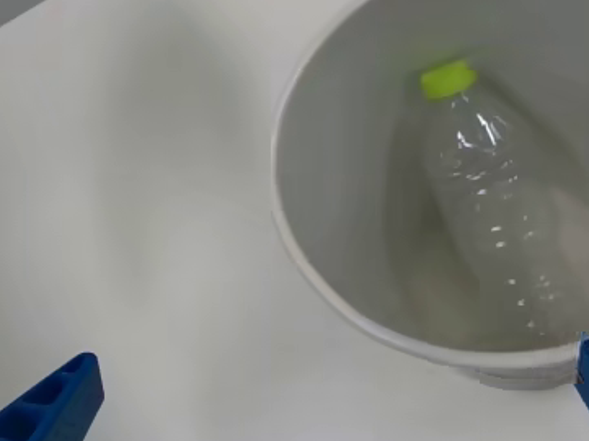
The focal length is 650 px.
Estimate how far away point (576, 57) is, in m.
0.361
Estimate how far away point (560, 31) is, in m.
0.351
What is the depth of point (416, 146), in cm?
43.4
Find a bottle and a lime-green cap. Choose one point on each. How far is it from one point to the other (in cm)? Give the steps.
Bottle: at (496, 187), depth ≈ 37.1 cm
Lime-green cap: at (451, 79), depth ≈ 36.7 cm
Gap across the image ≈ 6.7 cm
Depth gap = 37.1 - 36.7 = 0.4 cm
Straight-line distance = √(gap across the image² + depth gap²) = √(6.7² + 0.4²) = 6.7 cm
